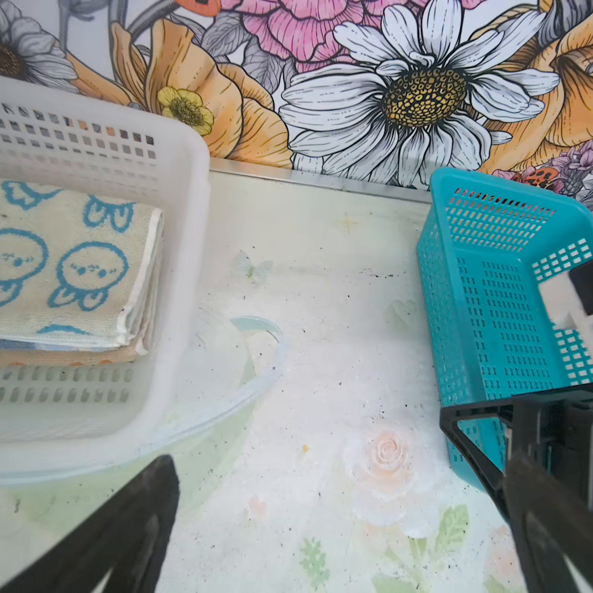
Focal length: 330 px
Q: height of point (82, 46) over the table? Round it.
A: About 9cm
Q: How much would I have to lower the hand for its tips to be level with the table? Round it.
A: About 24cm
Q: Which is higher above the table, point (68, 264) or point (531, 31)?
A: Point (531, 31)
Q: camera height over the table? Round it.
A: About 35cm
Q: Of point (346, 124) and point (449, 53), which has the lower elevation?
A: Point (346, 124)
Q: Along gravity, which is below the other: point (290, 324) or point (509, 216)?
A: Point (290, 324)
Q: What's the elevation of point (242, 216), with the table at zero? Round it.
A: About 0cm
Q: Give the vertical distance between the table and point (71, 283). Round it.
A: About 5cm
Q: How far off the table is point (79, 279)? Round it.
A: About 5cm
